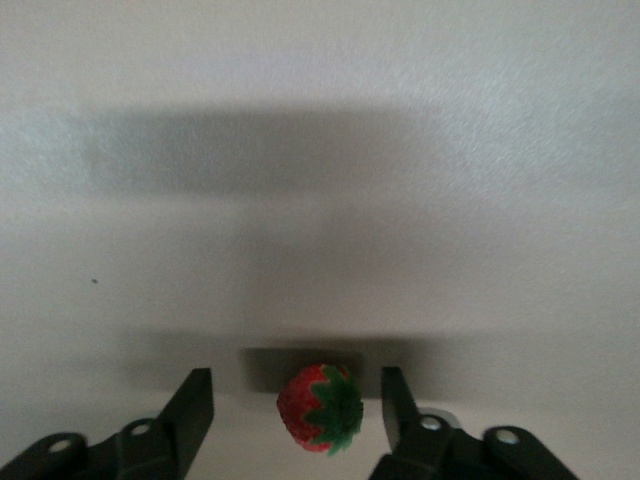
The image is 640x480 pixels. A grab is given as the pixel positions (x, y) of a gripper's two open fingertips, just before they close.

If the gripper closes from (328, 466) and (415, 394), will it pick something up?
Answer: No

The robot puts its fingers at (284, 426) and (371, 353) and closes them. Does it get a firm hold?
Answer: Yes

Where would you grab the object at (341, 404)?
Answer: [[255, 378], [389, 400]]

